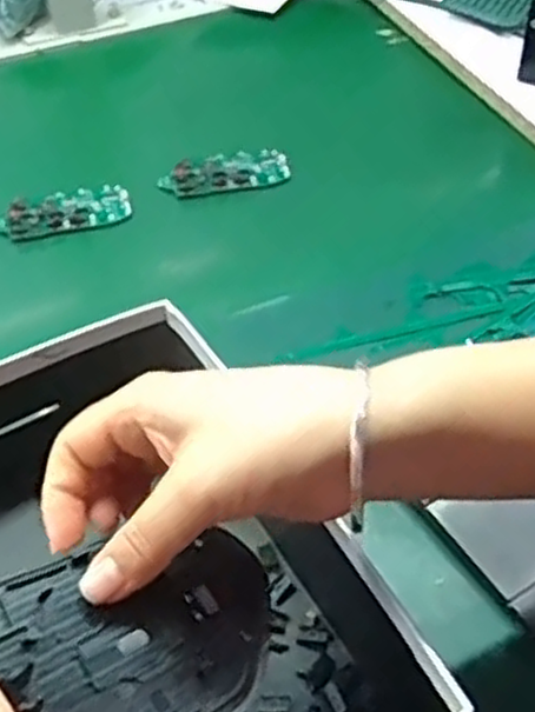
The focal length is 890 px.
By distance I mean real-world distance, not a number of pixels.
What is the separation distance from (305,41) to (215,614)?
2.168 ft

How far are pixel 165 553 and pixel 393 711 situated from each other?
15.8 centimetres

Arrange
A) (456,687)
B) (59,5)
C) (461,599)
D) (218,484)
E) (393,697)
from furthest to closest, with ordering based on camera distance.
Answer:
(59,5) → (461,599) → (393,697) → (456,687) → (218,484)

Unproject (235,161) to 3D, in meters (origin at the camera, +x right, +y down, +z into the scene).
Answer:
(-0.025, -0.151, 0.681)

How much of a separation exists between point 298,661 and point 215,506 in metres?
0.16

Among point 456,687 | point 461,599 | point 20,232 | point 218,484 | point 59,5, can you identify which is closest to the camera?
point 218,484

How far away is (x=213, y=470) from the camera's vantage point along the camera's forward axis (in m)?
0.29

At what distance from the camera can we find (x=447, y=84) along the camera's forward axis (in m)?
0.77

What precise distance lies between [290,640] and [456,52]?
550mm

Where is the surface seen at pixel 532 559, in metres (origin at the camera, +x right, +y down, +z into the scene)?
(0.131, 0.100, 0.452)

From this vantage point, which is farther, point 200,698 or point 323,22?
point 323,22

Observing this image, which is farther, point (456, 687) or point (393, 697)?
point (393, 697)

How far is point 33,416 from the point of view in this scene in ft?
1.52

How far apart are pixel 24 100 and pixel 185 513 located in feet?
2.08

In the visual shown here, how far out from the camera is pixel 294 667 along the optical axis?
42.1 cm

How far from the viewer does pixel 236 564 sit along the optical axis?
0.34 meters

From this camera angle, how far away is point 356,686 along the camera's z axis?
0.41m

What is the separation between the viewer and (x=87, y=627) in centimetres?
31.0

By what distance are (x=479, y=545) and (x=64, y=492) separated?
21.4cm

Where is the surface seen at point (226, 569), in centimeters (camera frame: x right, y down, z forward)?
(-1.5, 7.9, 33.8)

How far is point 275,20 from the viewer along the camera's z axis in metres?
0.85

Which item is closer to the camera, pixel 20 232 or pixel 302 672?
pixel 302 672

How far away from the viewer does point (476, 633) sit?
434 millimetres
